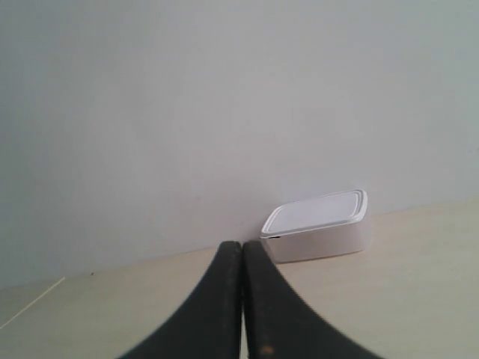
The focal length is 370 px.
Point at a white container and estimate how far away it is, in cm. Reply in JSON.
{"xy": [326, 226], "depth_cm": 63.5}
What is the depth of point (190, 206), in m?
0.879
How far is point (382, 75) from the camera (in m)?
0.647
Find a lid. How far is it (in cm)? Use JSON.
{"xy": [345, 207], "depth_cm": 67.2}
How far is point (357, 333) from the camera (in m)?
0.451
